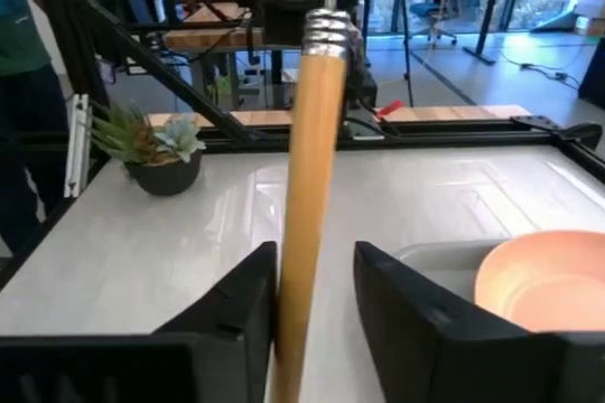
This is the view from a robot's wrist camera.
- In the tool frame, what's the up/down move from the current aim to the orange handle at (x=309, y=191) (centimeters)? Use signs: + is up.
= 2.9
- How far into the scene is the orange handle at (x=309, y=191), counting from the camera (centimeters)?
= 8.1
- Lateral offset, tool tip to the orange handle at (x=309, y=191) (centimeters)? Use signs: + is right.
= -0.6
